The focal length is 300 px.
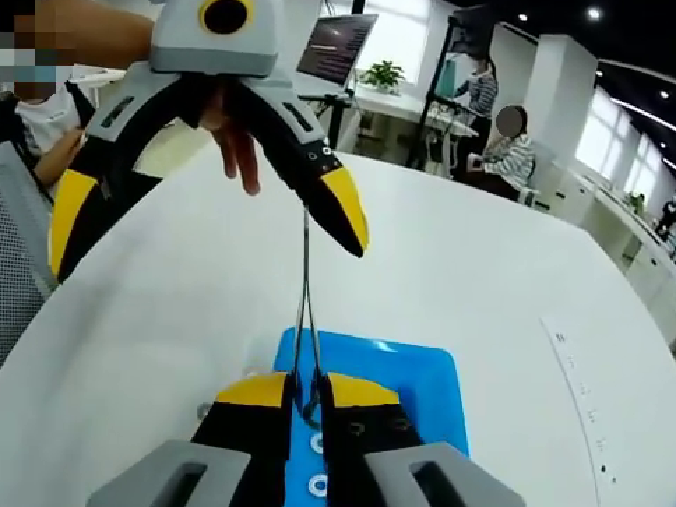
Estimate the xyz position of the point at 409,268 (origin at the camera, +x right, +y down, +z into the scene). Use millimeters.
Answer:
(89, 19, 358)

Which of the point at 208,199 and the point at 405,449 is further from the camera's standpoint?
the point at 208,199

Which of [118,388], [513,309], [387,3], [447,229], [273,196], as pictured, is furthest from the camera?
[387,3]

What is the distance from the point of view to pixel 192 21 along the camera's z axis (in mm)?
102

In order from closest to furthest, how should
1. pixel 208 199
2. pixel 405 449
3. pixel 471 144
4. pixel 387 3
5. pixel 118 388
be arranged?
pixel 405 449, pixel 118 388, pixel 208 199, pixel 471 144, pixel 387 3

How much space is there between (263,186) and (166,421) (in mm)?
365

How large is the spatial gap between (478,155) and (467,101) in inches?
23.00

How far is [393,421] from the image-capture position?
7.4cm

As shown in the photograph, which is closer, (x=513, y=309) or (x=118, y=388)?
(x=118, y=388)

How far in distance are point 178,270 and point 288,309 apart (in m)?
0.119

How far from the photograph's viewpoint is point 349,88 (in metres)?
0.782

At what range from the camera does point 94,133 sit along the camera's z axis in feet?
0.315

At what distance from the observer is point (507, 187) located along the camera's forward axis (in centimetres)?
179.3

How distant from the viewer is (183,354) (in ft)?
0.649

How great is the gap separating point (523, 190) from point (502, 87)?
2721 millimetres

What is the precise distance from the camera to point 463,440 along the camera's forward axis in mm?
142

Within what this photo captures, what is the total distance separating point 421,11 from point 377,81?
5.755 feet

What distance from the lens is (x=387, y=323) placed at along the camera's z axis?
0.279m

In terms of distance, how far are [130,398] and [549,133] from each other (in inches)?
170.96

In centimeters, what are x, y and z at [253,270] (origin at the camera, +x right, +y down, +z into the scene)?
(-8.6, 1.8, 29.3)

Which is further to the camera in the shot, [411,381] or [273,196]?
[273,196]

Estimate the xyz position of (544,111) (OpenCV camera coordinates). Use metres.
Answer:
(2.695, -1.756, 2.766)

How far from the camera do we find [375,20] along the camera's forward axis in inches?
22.35
